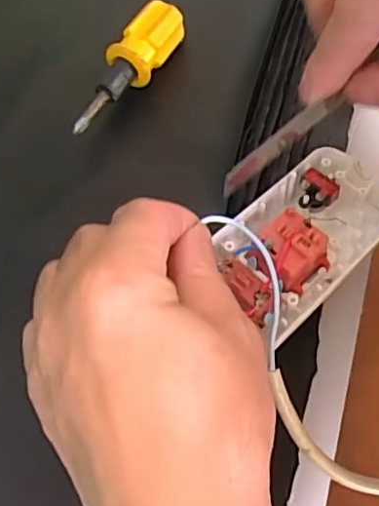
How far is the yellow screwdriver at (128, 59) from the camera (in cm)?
31.7
